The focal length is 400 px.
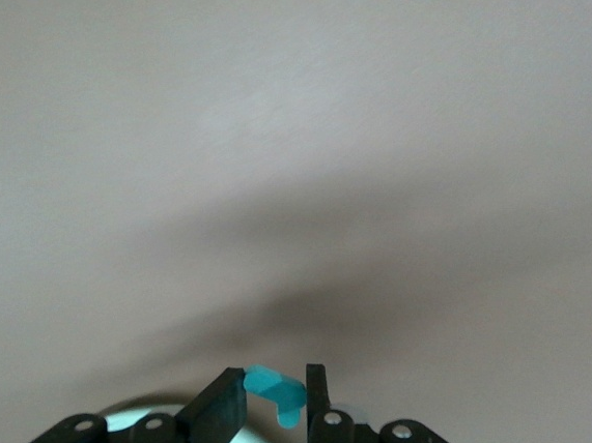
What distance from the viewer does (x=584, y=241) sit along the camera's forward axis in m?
0.26

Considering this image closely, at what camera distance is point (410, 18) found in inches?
9.32

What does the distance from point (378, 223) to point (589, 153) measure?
139 millimetres

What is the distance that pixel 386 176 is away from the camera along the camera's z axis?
0.25 metres

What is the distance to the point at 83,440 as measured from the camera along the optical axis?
0.334 feet

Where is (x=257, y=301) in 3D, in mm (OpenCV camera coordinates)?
(-25, 52, 261)

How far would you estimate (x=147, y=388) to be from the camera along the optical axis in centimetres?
26.8

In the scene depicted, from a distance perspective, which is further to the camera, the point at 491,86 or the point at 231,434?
the point at 491,86

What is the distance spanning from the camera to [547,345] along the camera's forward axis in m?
0.27

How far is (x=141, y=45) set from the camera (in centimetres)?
23.4

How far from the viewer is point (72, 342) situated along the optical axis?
26.1cm

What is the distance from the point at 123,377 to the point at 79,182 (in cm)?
13.2

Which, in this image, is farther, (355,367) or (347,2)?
(355,367)

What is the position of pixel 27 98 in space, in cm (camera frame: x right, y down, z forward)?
(-15.8, -7.2, 23.7)

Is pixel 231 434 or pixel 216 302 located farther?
pixel 216 302

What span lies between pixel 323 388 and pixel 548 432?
9.62 inches

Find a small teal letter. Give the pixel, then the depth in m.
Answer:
[273, 388], 0.146 m

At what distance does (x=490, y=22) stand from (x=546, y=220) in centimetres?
12.8
